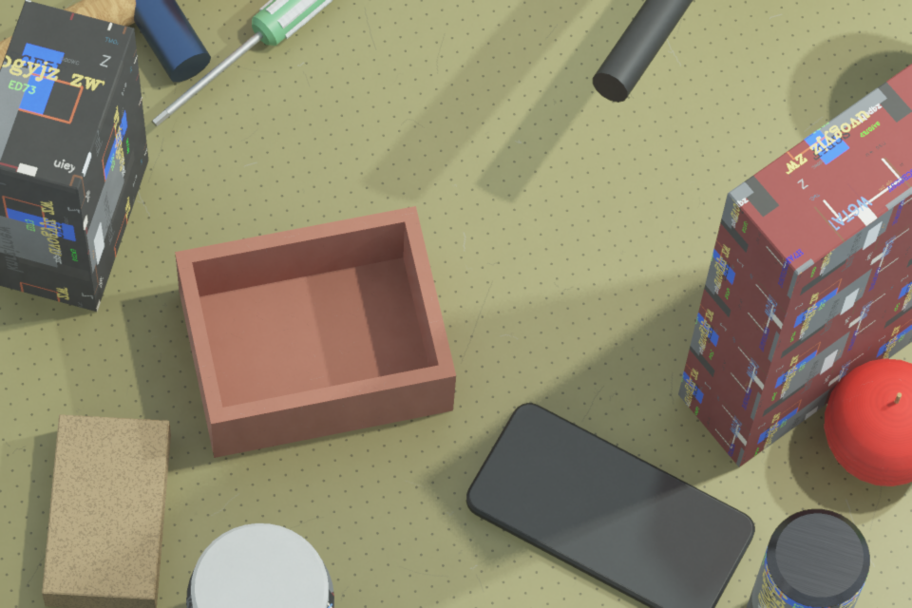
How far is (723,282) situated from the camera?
1.865 metres

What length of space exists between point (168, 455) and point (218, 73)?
232mm

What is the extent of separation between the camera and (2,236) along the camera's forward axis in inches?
77.94

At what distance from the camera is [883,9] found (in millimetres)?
2135

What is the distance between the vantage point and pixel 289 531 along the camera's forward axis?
1.892 metres

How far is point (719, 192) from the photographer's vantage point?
2.087m

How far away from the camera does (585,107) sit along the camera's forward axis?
2.104 meters

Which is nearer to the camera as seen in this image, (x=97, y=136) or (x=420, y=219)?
(x=97, y=136)

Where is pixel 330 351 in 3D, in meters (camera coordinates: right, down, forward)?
(-0.070, 0.027, 2.039)

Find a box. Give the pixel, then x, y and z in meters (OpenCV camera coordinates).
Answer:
(106, 513), at (-0.189, 0.113, 1.976)

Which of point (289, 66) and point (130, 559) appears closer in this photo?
point (130, 559)

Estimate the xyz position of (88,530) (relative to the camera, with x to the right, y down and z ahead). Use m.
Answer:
(-0.198, 0.122, 1.972)

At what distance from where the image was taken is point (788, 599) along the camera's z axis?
1.863 meters

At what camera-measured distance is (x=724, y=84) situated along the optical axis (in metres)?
2.113

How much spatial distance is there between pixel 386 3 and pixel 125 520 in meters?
0.356

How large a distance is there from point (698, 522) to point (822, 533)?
0.472 ft

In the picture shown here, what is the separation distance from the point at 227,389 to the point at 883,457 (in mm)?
364

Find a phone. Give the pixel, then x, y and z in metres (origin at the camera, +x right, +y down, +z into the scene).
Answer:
[609, 512], at (0.084, 0.114, 2.002)
